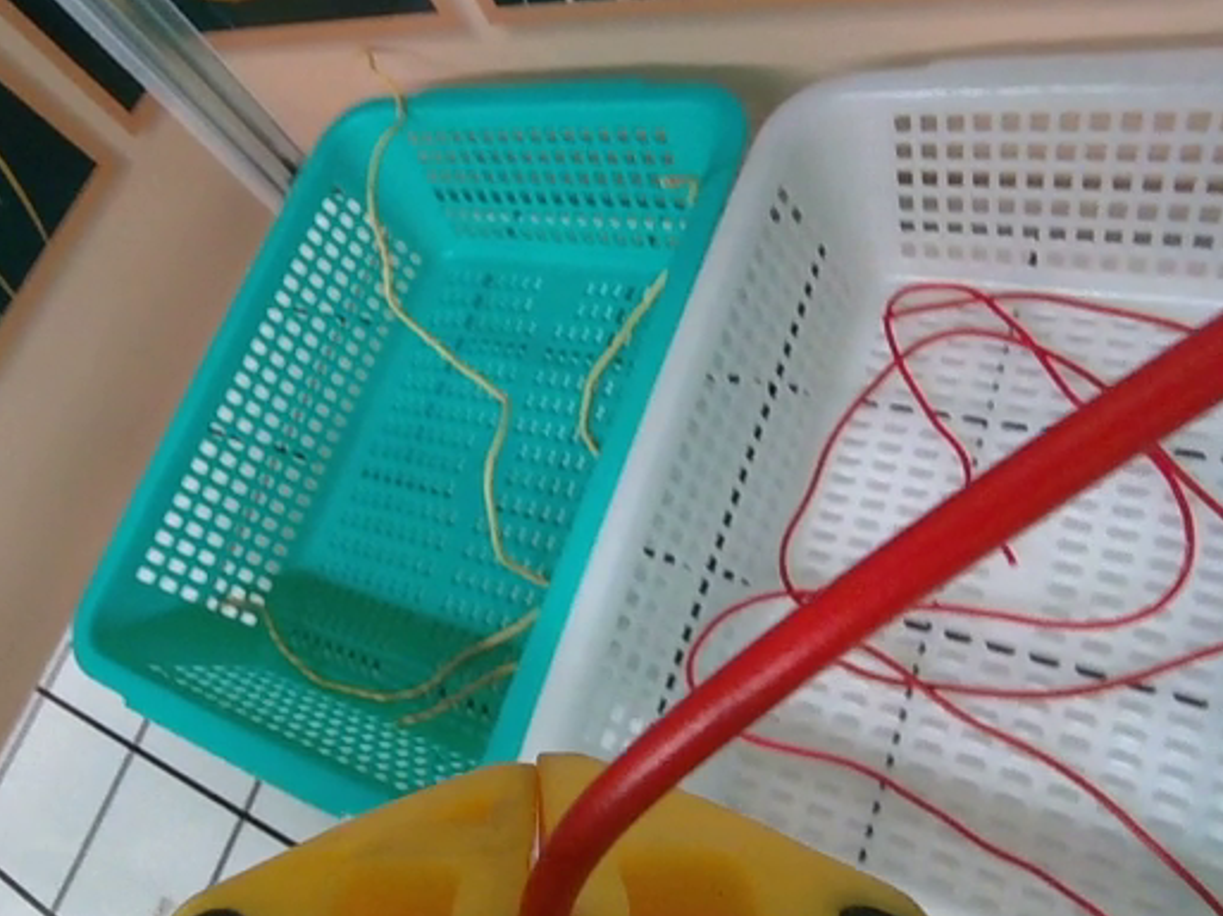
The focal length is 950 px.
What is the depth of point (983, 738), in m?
0.363
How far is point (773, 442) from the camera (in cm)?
42.2
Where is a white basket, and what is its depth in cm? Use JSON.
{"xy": [1114, 177], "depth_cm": 37.3}
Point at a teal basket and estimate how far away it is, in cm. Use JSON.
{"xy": [308, 499], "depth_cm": 55.9}
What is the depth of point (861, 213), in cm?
43.5
